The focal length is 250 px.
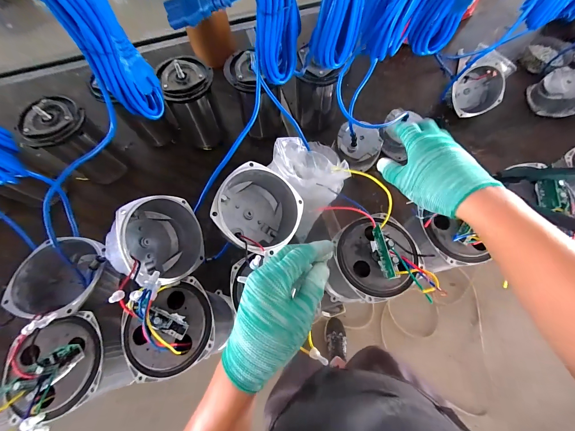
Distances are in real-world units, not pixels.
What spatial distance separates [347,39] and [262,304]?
422 mm

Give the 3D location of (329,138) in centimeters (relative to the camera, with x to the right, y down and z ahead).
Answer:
(13.8, -25.1, 80.7)

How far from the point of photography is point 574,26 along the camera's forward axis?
0.929m

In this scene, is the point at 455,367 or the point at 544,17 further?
the point at 455,367

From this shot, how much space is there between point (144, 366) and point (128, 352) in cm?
3.4

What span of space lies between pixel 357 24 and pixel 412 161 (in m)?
0.250

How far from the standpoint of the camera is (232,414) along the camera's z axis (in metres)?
0.230

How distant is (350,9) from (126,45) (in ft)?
1.012

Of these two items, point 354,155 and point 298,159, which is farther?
point 354,155

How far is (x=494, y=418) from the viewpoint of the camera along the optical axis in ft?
3.843

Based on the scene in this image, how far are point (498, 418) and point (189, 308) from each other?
5.275 feet

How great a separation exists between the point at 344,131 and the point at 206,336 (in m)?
0.579

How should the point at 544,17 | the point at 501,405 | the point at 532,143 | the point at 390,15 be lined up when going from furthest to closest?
the point at 501,405
the point at 532,143
the point at 544,17
the point at 390,15

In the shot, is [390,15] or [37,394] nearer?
[37,394]

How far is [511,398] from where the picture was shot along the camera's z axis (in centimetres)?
113.8

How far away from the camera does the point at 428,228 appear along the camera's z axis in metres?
0.419

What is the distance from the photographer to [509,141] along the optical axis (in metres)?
0.776

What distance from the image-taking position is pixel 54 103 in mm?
562

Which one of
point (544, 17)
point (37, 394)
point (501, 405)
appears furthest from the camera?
point (501, 405)

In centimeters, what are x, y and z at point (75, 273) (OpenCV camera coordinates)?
(-41.2, 11.2, 48.1)

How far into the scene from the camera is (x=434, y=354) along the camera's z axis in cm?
135.4

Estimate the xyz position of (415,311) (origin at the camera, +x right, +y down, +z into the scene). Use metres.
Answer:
(0.683, 0.512, 1.325)

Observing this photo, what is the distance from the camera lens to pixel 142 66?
256 millimetres
